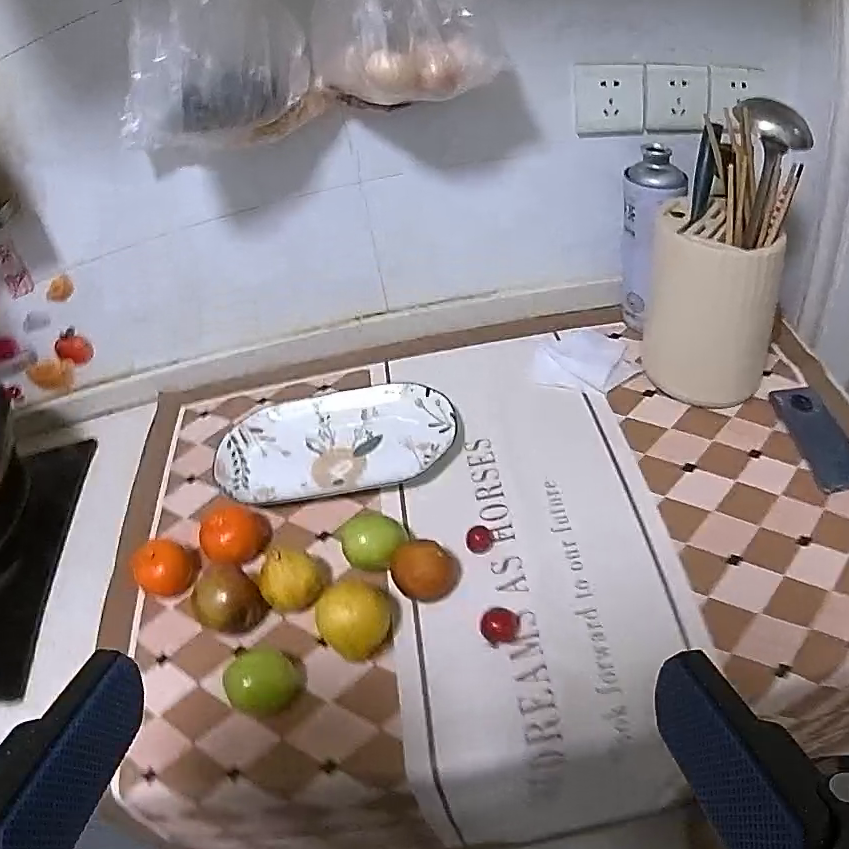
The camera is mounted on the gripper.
If the plate at x=378, y=436 and the large yellow fruit at x=350, y=612 were both measured, the longer would be the plate.
Shifting the plate at x=378, y=436 onto where the large yellow fruit at x=350, y=612 is means going, along the camera's axes, 1.7 cm left, 15.9 cm down and 20.0 cm back.
